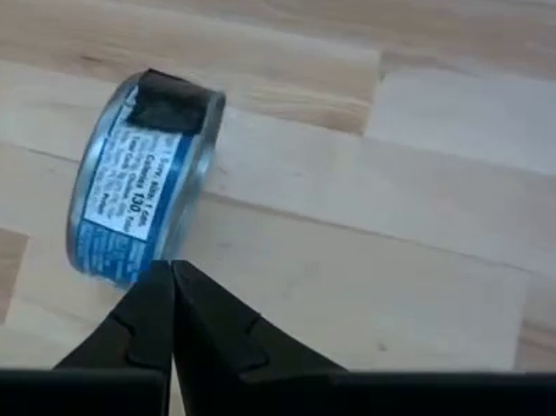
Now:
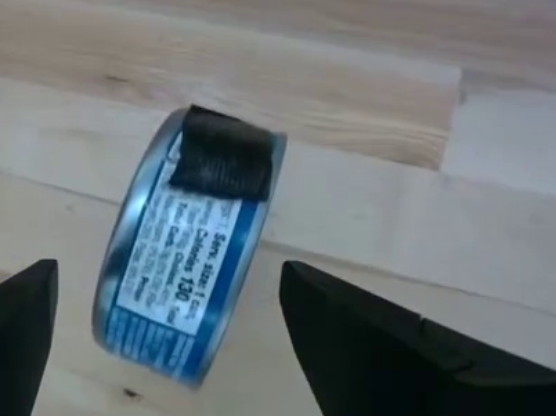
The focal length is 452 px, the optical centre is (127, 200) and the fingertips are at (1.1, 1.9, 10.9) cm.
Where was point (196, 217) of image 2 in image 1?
[146, 146]
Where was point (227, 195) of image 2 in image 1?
[170, 130]
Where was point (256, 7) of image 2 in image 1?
out of view
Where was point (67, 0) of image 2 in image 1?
out of view
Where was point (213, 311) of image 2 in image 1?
[158, 219]
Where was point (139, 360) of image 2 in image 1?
[103, 271]
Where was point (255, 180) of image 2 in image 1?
[192, 118]
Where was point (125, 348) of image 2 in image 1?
[92, 260]
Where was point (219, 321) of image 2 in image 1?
[163, 227]
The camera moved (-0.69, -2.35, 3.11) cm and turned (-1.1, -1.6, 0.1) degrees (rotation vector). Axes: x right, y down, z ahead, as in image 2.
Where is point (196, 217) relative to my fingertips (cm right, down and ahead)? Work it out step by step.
Same point in image 1: (146, 146)
Lens distortion: small
Without the rotation = (146, 146) rotated by (1.1, 1.6, -0.1) degrees = (159, 137)
Disparity in y = 137 - 217 = -80 px
Pixels from centre = 137 - 200 = -63 px
Depth = (focal length * move down - pixels from centre * move ahead) / disparity = (452 * (-2.35) - (-63) * 3.11) / (-80) = (-1062.2 - (-195.93)) / (-80) = -866.27 / (-80) = 10.8 cm
Right of the camera = (x - centre x) * depth / focal length = (196 - 127) * 10.8 / 452 = 1.6 cm
Down from the camera = (y - centre y) * depth / focal length = (217 - 200) * 10.8 / 452 = 0.4 cm
Offset = (right, down, depth) - fingertips = (1.6, 0.4, 10.8) - (1.1, 1.9, 10.9) = (0.5, -1.5, -0.1) cm
Between the fingers? maybe
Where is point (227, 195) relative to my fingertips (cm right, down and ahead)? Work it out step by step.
Same point in image 1: (170, 130)
Lens distortion: small
Without the rotation = (170, 130) rotated by (1.1, 1.6, -0.1) degrees = (183, 121)
Disparity in y = 121 - 195 = -74 px
Pixels from centre = 121 - 200 = -79 px
Depth = (focal length * move down - pixels from centre * move ahead) / disparity = (452 * (-2.35) - (-79) * 3.11) / (-74) = (-1062.2 - (-245.69)) / (-74) = -816.51 / (-74) = 11.0 cm
Right of the camera = (x - centre x) * depth / focal length = (227 - 127) * 11.0 / 452 = 2.4 cm
Down from the camera = (y - centre y) * depth / focal length = (195 - 200) * 11.0 / 452 = -0.1 cm
Offset = (right, down, depth) - fingertips = (2.4, -0.1, 11.0) - (1.1, 1.9, 10.9) = (1.3, -2.0, 0.1) cm
Between the fingers? no
